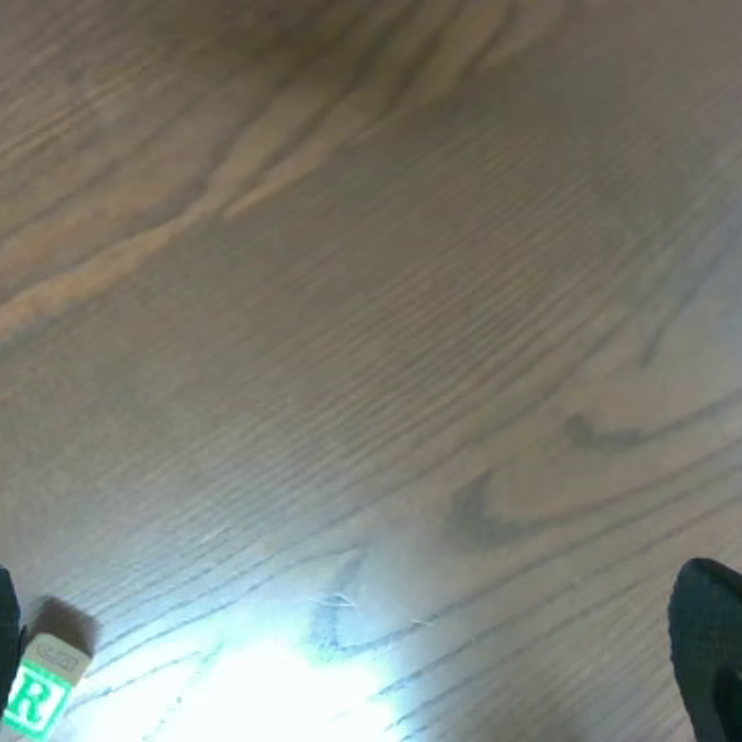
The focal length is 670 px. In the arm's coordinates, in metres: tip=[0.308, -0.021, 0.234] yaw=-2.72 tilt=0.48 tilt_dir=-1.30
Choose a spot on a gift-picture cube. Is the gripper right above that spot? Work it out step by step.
Gift-picture cube: pixel (54, 666)
Going straight down, the gripper lands at: (297, 457)
Gap right in the picture ≈ -0.113 m
Gap up in the picture ≈ -0.095 m
Picture right, in the arm's axes = (cos(yaw), sin(yaw)) = (cos(-2.72), sin(-2.72)) = (-0.912, -0.409)
Picture up, in the arm's axes = (-sin(yaw), cos(yaw)) = (0.409, -0.912)
Move = gap right × picture right + gap up × picture up = -0.113 × (-0.912, -0.409) + (-0.095) × (0.409, -0.912) = (0.064, 0.133) m
New position = tip + move = (0.308, -0.021) + (0.064, 0.133) = (0.372, 0.112) m
Length of the move = √(0.064² + 0.133²) = 0.148 m
Lined up (within 0.02 m)? 0.148 ≥ 0.02, so no
